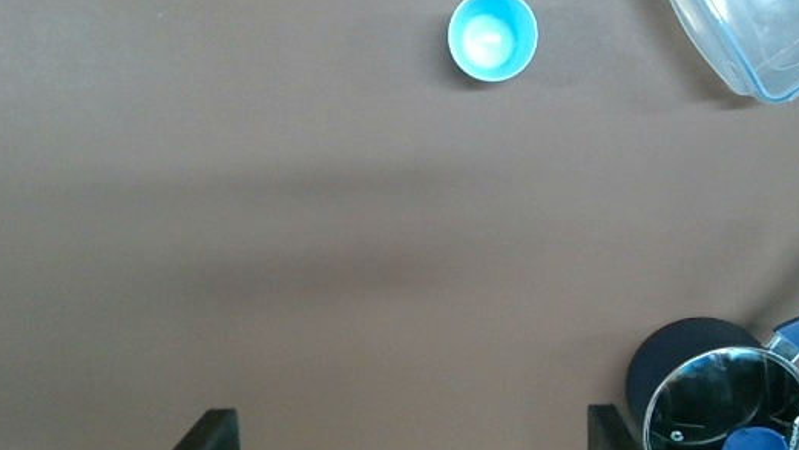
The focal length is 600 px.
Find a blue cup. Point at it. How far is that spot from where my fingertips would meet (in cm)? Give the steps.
Where the fingertips would meet: pixel (415, 413), depth ≈ 16.4 cm
Blue cup: pixel (493, 34), depth ≈ 57.8 cm
Forward = object depth − fingertip depth = 57.8 − 16.4 = 41.4 cm
Right of the fingertips ≈ 4.8 cm
Down from the fingertips ≈ -21.8 cm
Straight-line distance = √(forward² + right² + down²) = √(41.4² + 4.8² + (-21.8)²) = 47.0 cm
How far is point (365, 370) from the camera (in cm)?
65.6
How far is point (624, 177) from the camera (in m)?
0.613
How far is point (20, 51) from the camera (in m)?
0.588
